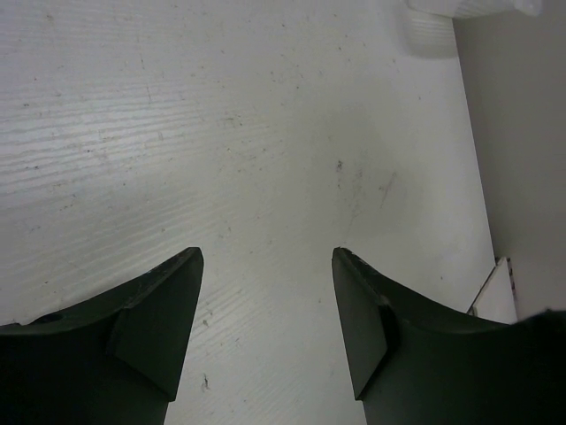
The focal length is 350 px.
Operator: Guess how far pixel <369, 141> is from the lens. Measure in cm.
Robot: 33.6
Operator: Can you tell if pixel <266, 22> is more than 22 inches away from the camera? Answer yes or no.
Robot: No
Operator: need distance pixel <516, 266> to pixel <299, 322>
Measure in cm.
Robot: 57.5
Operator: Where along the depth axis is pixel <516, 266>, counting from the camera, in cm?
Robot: 63.7
